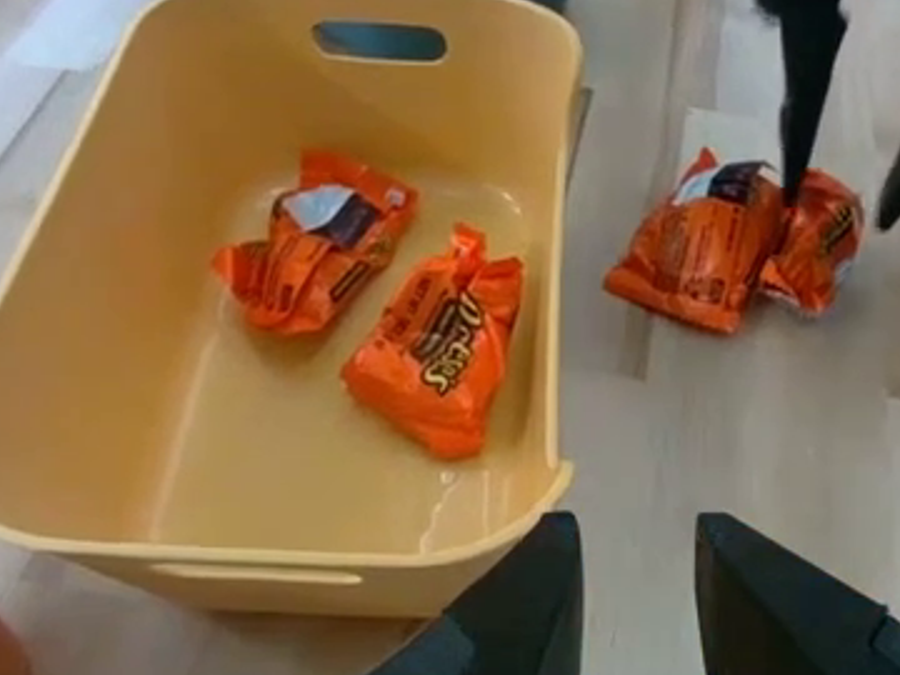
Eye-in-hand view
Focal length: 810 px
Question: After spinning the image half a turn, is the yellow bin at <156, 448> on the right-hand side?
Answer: Yes

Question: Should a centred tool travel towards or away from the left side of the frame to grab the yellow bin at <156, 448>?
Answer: Towards

